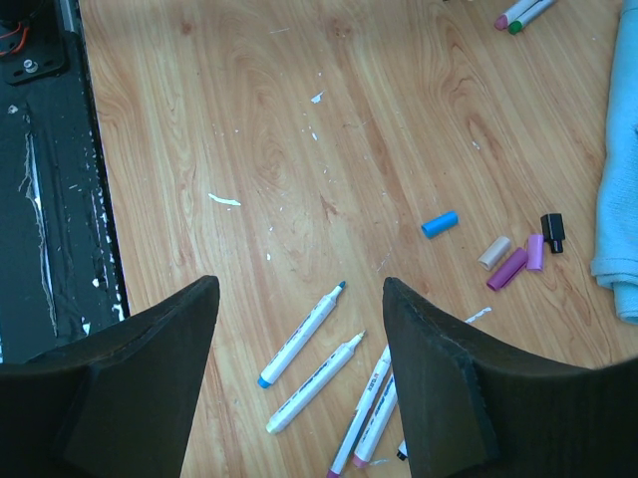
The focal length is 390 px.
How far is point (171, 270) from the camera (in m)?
0.359
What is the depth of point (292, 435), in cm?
31.6
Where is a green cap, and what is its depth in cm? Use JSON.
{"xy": [514, 27], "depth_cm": 37.8}
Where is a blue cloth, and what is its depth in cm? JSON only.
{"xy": [614, 264], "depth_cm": 29.7}
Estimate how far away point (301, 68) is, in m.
0.398
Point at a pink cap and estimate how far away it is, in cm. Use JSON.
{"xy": [534, 243], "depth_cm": 32.6}
